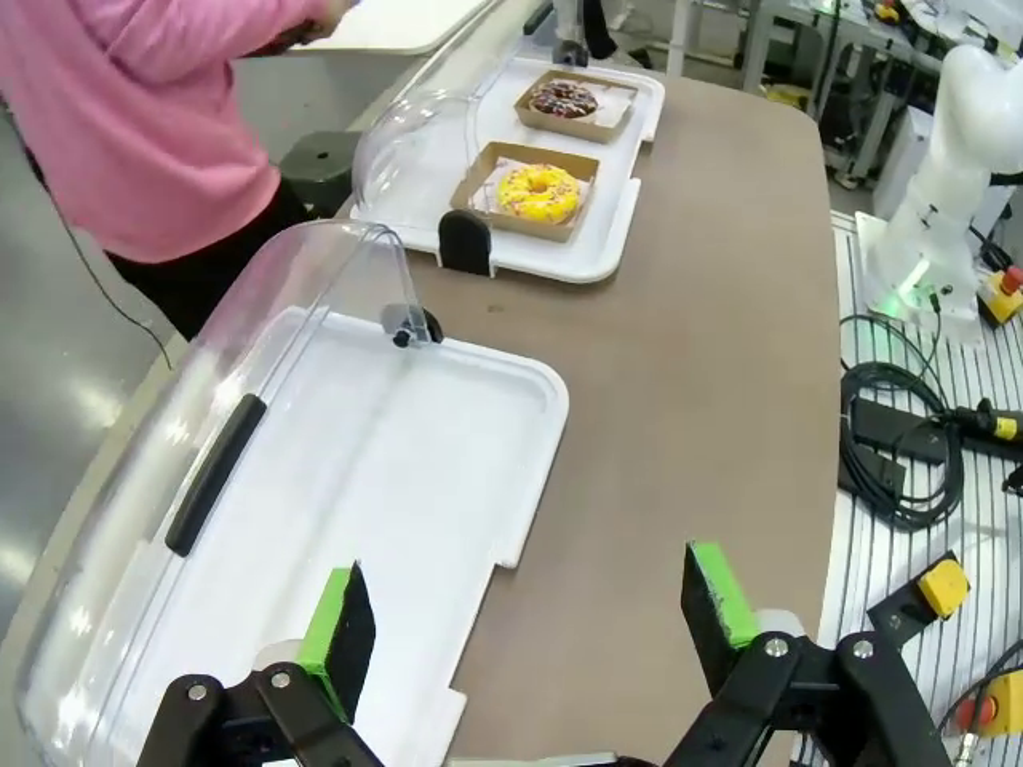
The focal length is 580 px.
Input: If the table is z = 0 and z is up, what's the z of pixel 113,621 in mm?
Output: It's 185mm up.
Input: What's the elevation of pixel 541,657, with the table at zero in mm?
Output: Its height is 0mm.
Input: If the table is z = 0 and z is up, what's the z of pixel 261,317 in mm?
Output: Its height is 184mm.
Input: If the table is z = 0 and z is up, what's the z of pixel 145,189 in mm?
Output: Its height is 127mm.
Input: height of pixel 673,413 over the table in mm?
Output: It's 0mm up.
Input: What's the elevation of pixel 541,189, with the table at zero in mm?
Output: Its height is 26mm.
